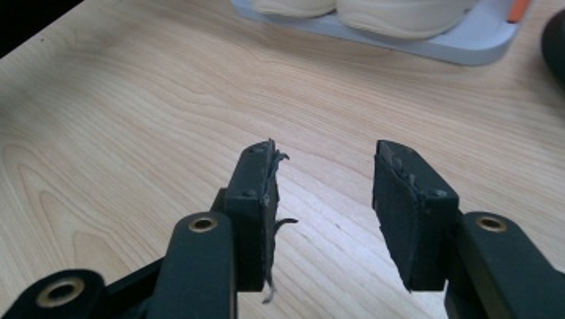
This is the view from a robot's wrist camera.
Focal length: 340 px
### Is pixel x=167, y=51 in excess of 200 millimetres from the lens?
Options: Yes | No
Yes

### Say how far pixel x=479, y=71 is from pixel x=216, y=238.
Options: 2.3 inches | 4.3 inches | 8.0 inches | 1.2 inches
8.0 inches

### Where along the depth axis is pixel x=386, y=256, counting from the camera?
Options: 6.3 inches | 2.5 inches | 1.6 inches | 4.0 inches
6.3 inches

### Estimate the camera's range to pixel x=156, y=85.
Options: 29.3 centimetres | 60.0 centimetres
29.3 centimetres

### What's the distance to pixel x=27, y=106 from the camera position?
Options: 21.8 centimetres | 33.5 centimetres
33.5 centimetres

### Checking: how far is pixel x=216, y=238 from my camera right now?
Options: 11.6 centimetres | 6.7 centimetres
6.7 centimetres

